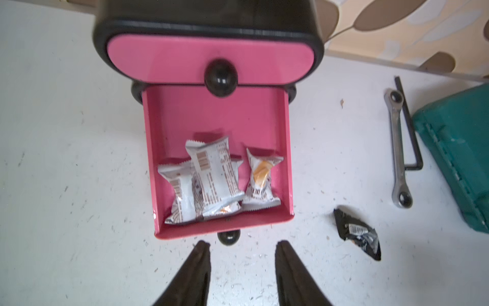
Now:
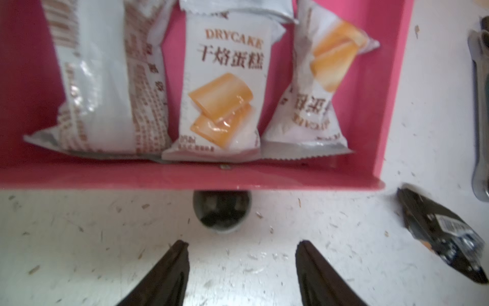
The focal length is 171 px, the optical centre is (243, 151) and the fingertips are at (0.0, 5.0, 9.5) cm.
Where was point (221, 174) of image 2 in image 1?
[226, 222]
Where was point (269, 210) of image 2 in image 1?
[254, 232]
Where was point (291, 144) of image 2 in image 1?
[254, 204]
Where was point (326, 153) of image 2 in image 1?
[270, 205]
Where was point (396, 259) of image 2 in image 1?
[335, 252]
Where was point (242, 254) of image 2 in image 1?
[242, 256]
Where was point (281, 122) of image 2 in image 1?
[247, 196]
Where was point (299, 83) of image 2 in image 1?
[251, 182]
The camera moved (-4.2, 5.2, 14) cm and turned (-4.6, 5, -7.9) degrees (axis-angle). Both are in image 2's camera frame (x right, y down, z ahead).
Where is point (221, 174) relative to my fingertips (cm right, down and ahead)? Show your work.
In image 1: (226, 222)
Lens distortion: small, but non-square pixels can throw off triangulation
Depth by eye ≈ 7.8 cm
Right of the camera = (x - centre x) × depth / focal length = (221 - 243) × 7.8 / 171 = -1.0 cm
Down from the camera = (y - centre y) × depth / focal length = (174 - 151) × 7.8 / 171 = 1.0 cm
From the fingertips = (right, down, depth) - fingertips = (-1.0, 1.0, 7.8) - (0.0, 5.0, 9.5) = (-1.0, -4.0, -1.7) cm
Would closing now pinch that exact spot? no
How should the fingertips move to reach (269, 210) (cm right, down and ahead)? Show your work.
In image 1: (254, 232)
Lens distortion: small
Without the rotation = (254, 232) rotated by (4.6, -5, 7.9) degrees = (229, 216)
Disparity in x = 229 - 269 = -40 px
Pixels from centre = 229 - 243 = -14 px
Depth = (focal length × move right - pixels from centre × move ahead) / disparity = (171 × (-4.2) - (-14) × 14) / (-40) = (-718.2 - (-196)) / (-40) = -522.2 / (-40) = 13.1 cm
Right of the camera ≈ 2.0 cm
Down from the camera ≈ 4.2 cm
From the fingertips = (right, down, depth) - fingertips = (2.0, 4.2, 13.1) - (0.0, 5.0, 9.5) = (2.0, -0.8, 3.6) cm
Would closing now pinch that exact spot? no
